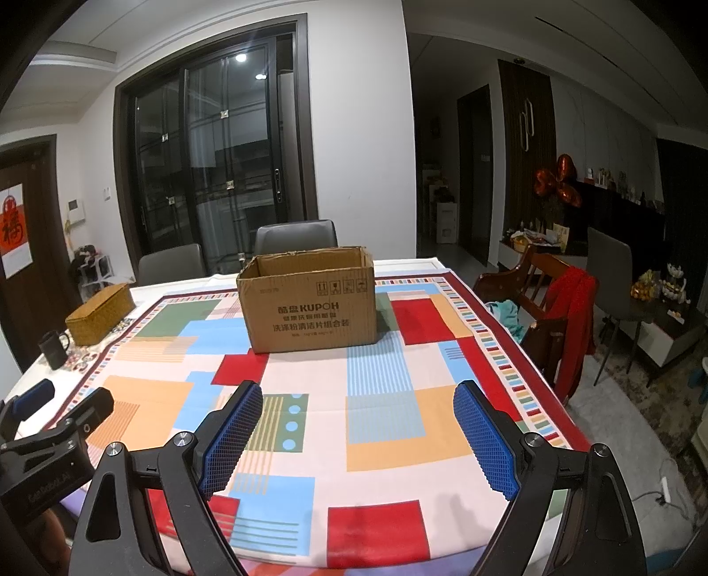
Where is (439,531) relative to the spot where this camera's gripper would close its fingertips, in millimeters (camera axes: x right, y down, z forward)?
(81, 194, 68)

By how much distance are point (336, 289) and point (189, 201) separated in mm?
1759

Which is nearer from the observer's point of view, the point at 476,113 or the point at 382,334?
the point at 382,334

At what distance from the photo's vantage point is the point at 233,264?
5.989ft

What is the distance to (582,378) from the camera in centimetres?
108.4

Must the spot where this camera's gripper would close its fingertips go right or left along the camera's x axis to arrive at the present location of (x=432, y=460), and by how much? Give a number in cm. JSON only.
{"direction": "right", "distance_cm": 8.8}

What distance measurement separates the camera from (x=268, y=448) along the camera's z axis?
1.011 feet

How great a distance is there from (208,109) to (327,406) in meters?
1.963

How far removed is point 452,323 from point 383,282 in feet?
0.911

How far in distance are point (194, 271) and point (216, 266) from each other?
91.9cm

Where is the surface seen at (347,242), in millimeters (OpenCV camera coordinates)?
(-67, -388, 1652)

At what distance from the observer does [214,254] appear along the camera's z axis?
5.851ft

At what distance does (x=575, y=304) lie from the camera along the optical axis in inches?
22.48

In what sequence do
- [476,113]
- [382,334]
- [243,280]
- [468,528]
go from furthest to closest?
1. [476,113]
2. [382,334]
3. [243,280]
4. [468,528]

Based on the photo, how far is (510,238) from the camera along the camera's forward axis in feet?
7.256

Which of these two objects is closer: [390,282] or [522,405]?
[522,405]

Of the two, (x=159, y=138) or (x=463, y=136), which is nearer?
(x=159, y=138)

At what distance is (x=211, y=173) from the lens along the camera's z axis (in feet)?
4.908

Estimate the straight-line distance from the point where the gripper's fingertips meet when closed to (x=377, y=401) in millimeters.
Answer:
273

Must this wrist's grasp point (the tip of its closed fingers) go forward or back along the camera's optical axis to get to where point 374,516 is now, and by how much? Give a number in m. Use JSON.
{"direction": "forward", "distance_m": 0.094}

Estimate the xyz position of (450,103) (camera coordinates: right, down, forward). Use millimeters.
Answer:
(1278, -2776, 2857)

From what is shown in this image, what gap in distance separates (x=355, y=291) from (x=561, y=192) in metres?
2.652

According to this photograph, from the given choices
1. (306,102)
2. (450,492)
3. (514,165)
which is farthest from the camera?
(514,165)

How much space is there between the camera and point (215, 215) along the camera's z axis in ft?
5.382

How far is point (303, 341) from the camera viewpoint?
19.09 inches

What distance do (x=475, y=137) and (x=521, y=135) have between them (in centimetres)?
87.0

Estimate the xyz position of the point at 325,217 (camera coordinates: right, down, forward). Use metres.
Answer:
(-0.198, -0.525, 1.577)
